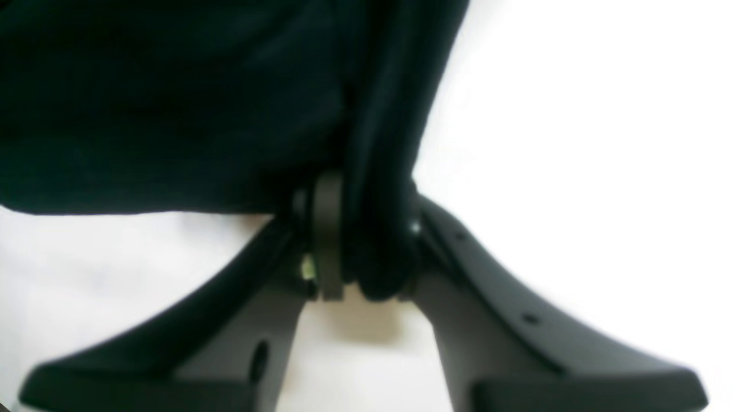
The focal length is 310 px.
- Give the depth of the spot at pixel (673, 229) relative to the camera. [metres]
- ~0.135 m
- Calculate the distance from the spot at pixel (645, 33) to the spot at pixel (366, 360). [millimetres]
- ~182 mm
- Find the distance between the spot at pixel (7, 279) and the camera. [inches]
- ~6.5 in
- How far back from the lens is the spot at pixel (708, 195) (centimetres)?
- ~13.1 cm
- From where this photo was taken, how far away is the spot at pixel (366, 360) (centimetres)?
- ~14.5 cm
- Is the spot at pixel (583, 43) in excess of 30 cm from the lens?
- Nope
